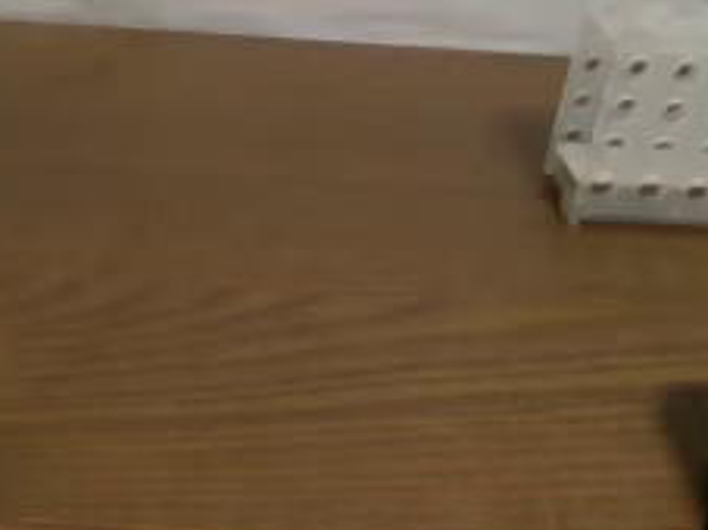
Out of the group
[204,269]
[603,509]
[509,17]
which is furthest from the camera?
[509,17]

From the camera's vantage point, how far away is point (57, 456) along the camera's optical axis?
0.327 meters

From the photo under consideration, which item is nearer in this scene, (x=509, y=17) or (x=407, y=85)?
(x=407, y=85)

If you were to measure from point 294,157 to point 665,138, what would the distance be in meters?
0.170

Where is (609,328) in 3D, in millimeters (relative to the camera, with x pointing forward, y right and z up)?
(427, 100, -24)

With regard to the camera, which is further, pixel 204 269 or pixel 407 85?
pixel 407 85

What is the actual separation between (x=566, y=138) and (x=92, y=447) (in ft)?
0.889

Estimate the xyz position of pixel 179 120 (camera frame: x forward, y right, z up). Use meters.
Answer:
(0.520, -0.092, 0.076)

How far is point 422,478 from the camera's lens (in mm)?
345

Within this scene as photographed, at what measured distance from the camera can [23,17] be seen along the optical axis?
59.9 centimetres

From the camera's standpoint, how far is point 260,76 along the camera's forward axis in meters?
0.574

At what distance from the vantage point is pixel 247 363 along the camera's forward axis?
0.376 metres

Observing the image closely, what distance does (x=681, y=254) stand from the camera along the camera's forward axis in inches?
18.82

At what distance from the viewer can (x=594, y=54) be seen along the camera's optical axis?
45.9 centimetres

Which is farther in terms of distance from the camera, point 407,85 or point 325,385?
point 407,85

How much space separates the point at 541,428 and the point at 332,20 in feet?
1.098

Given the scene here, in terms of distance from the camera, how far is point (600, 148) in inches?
18.38

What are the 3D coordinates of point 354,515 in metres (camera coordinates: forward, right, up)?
(0.327, -0.001, -0.078)

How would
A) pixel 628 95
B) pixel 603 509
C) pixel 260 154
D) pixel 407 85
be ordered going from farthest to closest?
pixel 407 85, pixel 260 154, pixel 628 95, pixel 603 509

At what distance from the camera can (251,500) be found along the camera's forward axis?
32.6 cm

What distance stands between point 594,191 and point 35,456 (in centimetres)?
28.0

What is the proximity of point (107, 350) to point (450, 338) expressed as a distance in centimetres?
13.2

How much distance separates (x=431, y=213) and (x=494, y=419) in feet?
0.429
